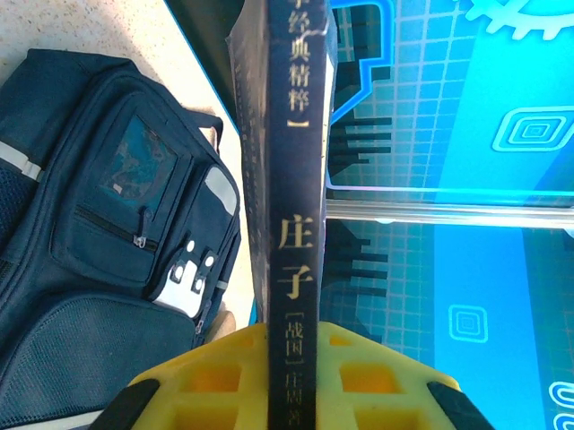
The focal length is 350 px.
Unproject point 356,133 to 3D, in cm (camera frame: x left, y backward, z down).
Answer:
(-13.6, -68.3, -15.8)

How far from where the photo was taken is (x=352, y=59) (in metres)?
0.530

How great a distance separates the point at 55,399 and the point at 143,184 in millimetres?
191

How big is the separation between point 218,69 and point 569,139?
618 millimetres

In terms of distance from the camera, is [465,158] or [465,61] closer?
[465,61]

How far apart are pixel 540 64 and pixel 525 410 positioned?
2.016 feet

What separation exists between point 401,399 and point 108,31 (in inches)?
17.44

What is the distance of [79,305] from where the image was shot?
26.9 centimetres

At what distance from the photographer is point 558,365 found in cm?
67.1

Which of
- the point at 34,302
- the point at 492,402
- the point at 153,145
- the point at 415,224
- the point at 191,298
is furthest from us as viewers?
the point at 415,224

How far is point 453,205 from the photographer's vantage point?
0.846 metres

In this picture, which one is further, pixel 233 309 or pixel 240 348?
pixel 233 309

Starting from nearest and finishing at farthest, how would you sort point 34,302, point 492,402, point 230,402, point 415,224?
1. point 230,402
2. point 34,302
3. point 492,402
4. point 415,224

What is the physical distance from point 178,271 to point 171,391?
36.0 cm

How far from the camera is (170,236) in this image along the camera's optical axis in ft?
1.262

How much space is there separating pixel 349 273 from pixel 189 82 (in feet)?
1.869

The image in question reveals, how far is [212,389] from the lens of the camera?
0.070m

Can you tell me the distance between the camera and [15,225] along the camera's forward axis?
0.248 meters

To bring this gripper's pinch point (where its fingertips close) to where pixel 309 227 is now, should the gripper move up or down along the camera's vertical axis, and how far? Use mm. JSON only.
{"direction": "up", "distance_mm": 32}

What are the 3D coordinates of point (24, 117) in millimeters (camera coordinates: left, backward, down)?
(189, -249, -70)

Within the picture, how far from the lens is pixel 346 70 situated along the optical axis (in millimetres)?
550

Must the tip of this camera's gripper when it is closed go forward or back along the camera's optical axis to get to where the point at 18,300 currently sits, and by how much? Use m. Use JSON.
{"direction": "forward", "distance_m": 0.148}

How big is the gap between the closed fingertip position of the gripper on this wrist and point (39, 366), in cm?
24.4

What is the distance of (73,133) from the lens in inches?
10.63

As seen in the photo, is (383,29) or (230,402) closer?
(230,402)

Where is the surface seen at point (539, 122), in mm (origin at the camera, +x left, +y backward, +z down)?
(-423, -579, -155)

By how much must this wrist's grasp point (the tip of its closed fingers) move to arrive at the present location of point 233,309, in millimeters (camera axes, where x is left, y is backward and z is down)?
(111, -622, 161)
